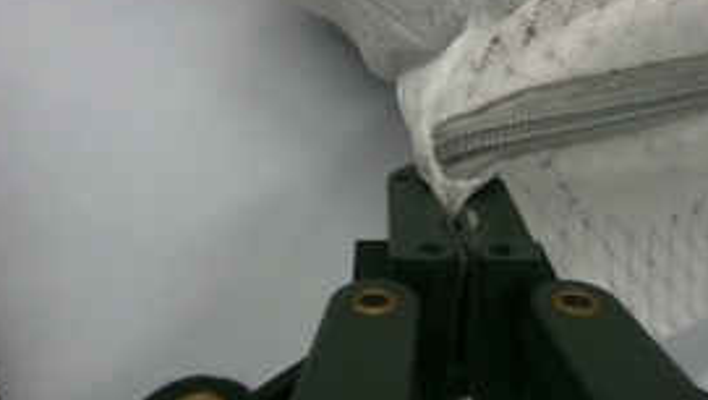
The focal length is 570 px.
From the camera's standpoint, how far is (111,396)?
0.466 ft

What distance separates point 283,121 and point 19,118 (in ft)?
0.284

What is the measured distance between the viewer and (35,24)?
222 mm

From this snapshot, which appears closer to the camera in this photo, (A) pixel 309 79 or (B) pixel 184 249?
(B) pixel 184 249

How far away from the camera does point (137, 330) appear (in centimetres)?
15.2

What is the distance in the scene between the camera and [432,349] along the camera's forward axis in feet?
0.269

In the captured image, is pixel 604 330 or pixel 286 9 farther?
pixel 286 9

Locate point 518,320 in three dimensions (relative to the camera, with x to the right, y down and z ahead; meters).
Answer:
(0.022, 0.016, 0.076)

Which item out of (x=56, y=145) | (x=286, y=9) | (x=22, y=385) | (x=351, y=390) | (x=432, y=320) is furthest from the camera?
(x=286, y=9)

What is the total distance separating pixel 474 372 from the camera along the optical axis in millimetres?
81

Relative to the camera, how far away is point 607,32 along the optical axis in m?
0.107

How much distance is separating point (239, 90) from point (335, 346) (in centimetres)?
15.9

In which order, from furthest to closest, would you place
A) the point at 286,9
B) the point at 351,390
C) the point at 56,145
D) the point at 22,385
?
1. the point at 286,9
2. the point at 56,145
3. the point at 22,385
4. the point at 351,390

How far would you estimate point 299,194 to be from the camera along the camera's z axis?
0.181m

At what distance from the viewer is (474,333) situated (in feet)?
0.263

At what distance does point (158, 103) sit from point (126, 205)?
0.044 metres

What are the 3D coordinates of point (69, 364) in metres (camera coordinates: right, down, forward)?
(-0.070, 0.040, 0.146)

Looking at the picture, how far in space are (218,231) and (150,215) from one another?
21 mm

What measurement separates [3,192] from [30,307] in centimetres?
4.2

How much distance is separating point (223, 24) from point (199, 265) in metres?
0.111

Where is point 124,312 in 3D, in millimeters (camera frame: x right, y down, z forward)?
(-60, 29, 155)

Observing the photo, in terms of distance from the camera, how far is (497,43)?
109mm

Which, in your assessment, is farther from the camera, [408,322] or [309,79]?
[309,79]
